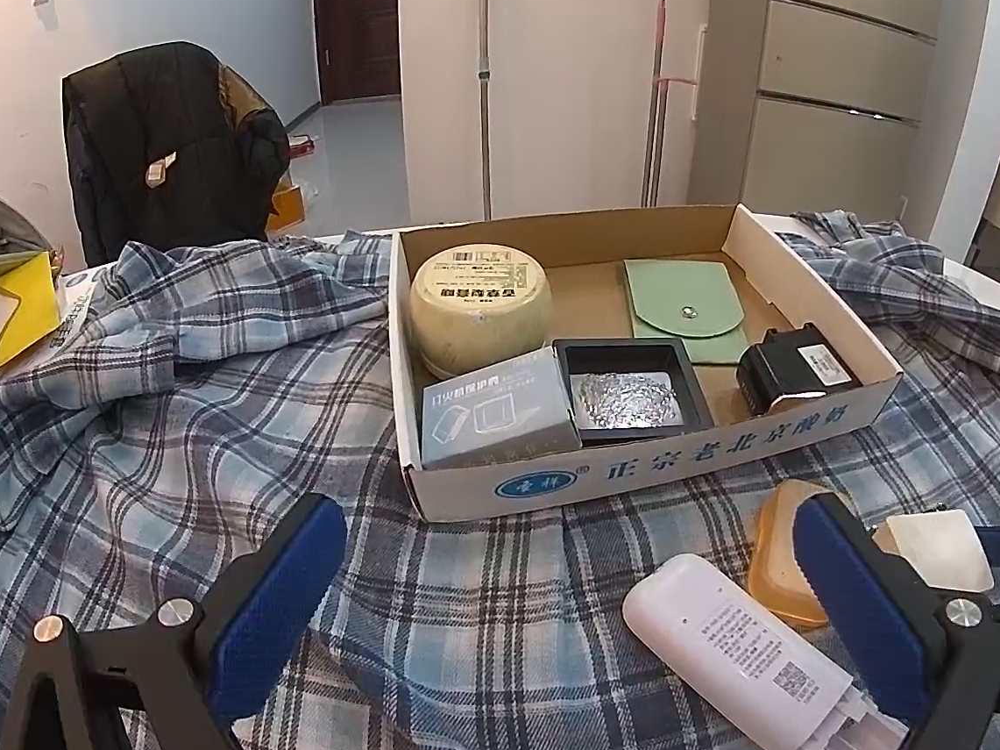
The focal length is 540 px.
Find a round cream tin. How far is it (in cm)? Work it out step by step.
Location: (481, 310)
Opposite edges: (409, 325), (548, 282)
Apparent span = √((548 - 409)² + (325 - 282)²) = 145 px
Real span ≈ 7.2 cm
Distance from the camera = focal length × real span / apparent span = 540 × 7.2 / 145 = 26.8 cm
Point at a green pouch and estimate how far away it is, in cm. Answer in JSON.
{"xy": [687, 306], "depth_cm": 32.8}
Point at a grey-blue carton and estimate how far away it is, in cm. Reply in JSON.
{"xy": [499, 416], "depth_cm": 21.6}
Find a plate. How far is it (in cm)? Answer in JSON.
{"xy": [937, 543], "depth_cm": 17.5}
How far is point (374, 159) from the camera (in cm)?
268.7
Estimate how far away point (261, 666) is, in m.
0.06
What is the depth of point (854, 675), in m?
0.16
